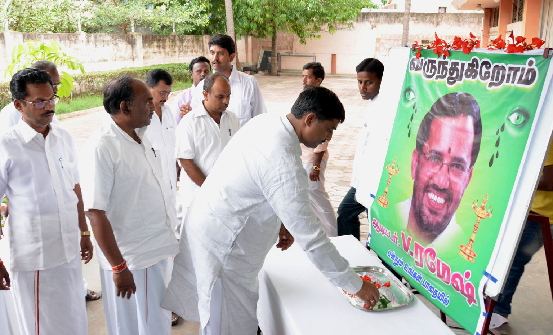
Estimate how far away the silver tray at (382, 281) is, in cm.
217.4
